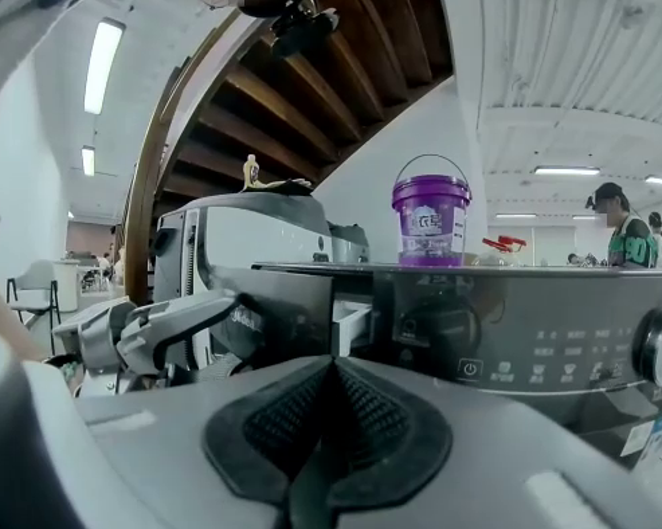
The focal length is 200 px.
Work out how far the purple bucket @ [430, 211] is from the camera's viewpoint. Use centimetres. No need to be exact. 34 cm
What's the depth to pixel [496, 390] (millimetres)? 116 mm
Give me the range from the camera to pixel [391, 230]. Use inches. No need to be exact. 62 in
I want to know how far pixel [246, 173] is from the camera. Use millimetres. 791 mm
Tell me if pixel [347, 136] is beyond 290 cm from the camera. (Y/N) N
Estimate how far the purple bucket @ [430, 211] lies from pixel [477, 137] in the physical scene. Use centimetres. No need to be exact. 259 cm
